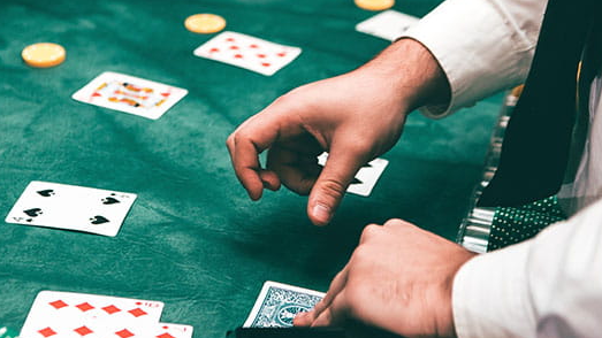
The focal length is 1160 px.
what length is the white playing card at (81, 316)
[centimetres] No need to be exact.
=> 9
What is the depth value of the card with black spade pip at (71, 208) in centimetres? No need to be exact.
=> 88
What's the biggest dimension of the card with black spade pip at (71, 208) in centimetres? No need to be exact.
=> 9
